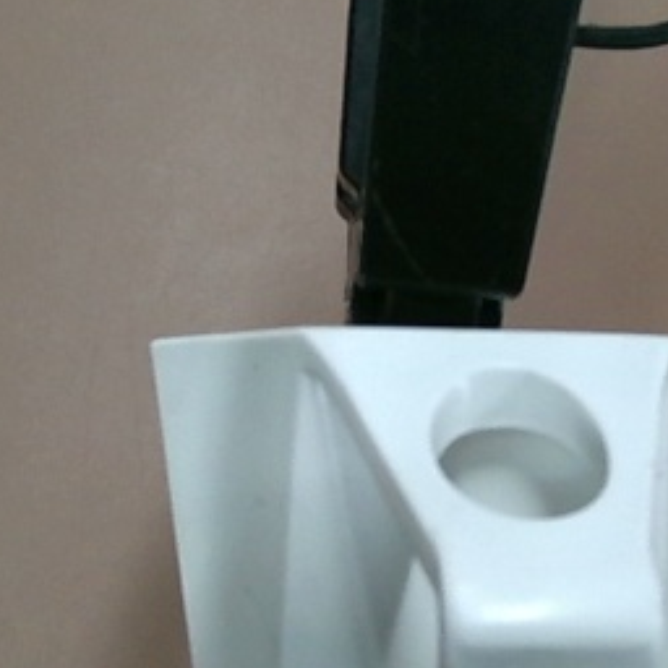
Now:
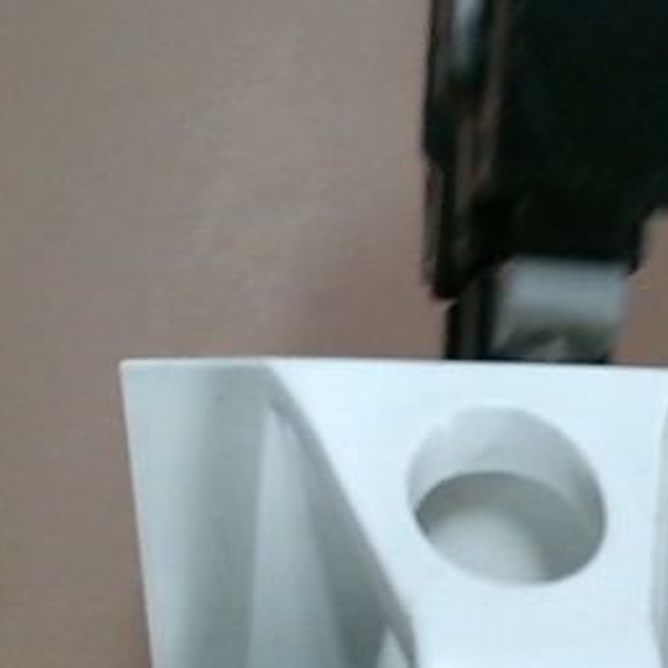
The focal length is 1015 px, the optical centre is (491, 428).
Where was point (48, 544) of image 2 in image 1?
[6, 569]
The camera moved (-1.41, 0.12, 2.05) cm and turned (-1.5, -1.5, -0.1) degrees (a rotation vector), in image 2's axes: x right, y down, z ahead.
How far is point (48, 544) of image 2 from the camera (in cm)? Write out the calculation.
In image 1: (6, 569)
Lens distortion: small
Corrected for the turn = (6, 569) rotated by (1.5, 1.5, 0.1) degrees = (40, 540)
Parallax in x = 40 - 48 = -8 px, too small to triangulate
Estimated depth ~ 52.8 cm
